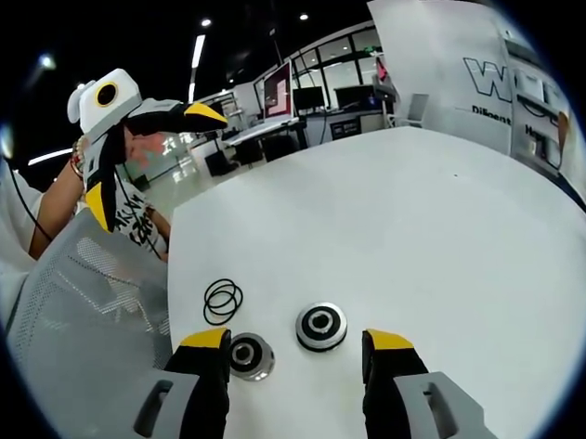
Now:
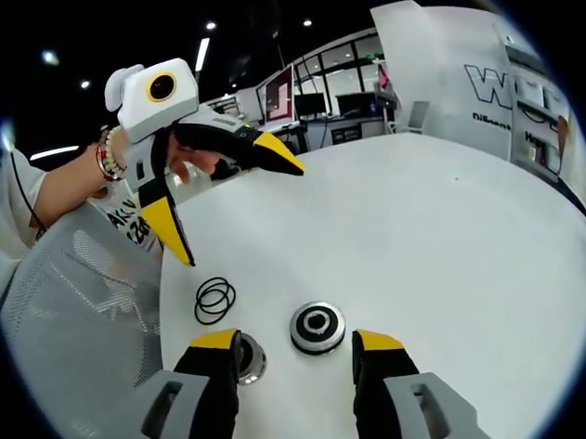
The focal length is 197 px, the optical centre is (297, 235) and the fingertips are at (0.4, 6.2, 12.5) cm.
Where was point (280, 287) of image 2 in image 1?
[285, 287]
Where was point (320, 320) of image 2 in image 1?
[324, 320]
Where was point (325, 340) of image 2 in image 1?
[329, 339]
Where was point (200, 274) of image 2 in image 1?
[206, 275]
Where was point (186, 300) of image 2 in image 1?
[194, 301]
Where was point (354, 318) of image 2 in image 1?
[355, 317]
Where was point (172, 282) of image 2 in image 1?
[179, 283]
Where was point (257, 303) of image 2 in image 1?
[264, 303]
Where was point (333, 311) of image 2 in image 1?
[336, 311]
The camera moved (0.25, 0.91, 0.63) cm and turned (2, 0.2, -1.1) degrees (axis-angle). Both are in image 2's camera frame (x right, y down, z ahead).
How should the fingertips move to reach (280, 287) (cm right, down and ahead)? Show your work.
Same point in image 1: (285, 287)
Lens distortion: small
Corrected for the turn = (285, 287) rotated by (-2, -0.2, 1.1) degrees = (283, 294)
Shift in y = 294 - 287 = 7 px, too small to triangulate
Estimated depth ≈ 19.5 cm
Right of the camera ≈ -1.7 cm
Down from the camera ≈ 5.3 cm
From the fingertips = (right, down, depth) - fingertips = (-1.7, 5.3, 19.5) - (0.4, 6.2, 12.5) = (-2.1, -0.9, 7.0) cm
Between the fingers? no
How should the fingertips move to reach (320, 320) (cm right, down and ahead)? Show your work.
Same point in image 1: (324, 320)
Lens distortion: small
Corrected for the turn = (324, 320) rotated by (-2, -0.2, 1.1) degrees = (322, 329)
Shift in y = 329 - 320 = 9 px, too small to triangulate
Estimated depth ≈ 13.4 cm
Right of the camera ≈ 1.7 cm
Down from the camera ≈ 6.2 cm
From the fingertips = (right, down, depth) - fingertips = (1.7, 6.2, 13.4) - (0.4, 6.2, 12.5) = (1.3, 0.0, 0.9) cm
Between the fingers? maybe
